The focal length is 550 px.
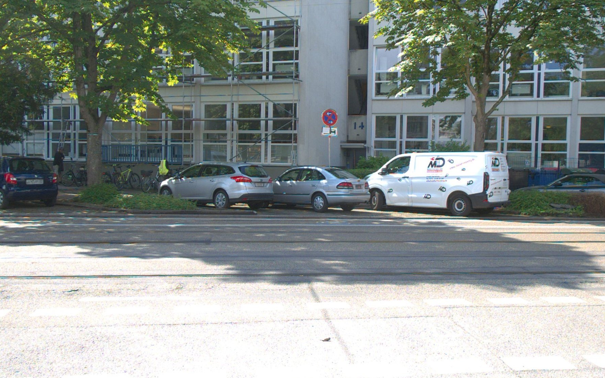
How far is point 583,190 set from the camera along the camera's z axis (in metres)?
19.2

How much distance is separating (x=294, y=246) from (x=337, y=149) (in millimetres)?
21645

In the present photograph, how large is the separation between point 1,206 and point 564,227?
15700 mm

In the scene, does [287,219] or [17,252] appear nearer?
[17,252]

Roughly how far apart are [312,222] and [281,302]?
27.3 ft

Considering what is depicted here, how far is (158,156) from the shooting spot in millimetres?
26436

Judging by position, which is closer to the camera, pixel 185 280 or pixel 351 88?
pixel 185 280

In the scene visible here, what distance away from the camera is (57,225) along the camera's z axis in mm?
12775

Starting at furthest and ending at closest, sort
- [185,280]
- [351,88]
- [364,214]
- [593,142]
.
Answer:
[351,88] → [593,142] → [364,214] → [185,280]

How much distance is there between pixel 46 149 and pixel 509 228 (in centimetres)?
2596

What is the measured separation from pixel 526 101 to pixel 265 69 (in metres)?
14.9

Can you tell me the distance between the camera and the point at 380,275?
749 centimetres

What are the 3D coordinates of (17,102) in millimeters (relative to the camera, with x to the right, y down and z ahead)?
(-10266, -2969, 19878)

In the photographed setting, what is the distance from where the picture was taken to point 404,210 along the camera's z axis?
62.3 ft

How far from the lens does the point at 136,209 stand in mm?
15661

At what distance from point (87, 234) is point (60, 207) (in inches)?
286

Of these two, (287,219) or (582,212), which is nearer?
(287,219)

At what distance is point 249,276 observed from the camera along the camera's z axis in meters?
7.28

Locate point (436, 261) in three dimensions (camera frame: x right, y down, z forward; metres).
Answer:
(2.10, 1.09, 8.63)

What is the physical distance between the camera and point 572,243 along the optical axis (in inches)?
427

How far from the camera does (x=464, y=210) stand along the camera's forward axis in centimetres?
1690

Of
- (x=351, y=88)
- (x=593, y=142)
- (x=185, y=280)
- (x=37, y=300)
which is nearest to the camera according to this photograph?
(x=37, y=300)

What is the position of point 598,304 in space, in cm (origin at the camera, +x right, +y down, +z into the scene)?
(336, 125, 621)
